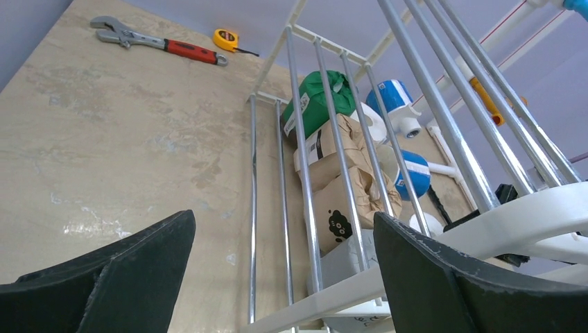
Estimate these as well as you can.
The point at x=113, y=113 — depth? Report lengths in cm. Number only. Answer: 46.5
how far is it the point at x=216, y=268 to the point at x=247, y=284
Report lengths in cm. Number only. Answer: 4.9
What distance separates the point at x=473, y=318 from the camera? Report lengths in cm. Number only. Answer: 6.5
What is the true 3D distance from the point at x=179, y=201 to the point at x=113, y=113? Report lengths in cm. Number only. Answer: 17.8
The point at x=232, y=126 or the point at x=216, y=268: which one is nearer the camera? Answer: point at x=216, y=268
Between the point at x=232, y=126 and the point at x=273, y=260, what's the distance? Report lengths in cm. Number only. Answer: 26.5
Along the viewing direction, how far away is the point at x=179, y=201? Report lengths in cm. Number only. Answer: 44.1
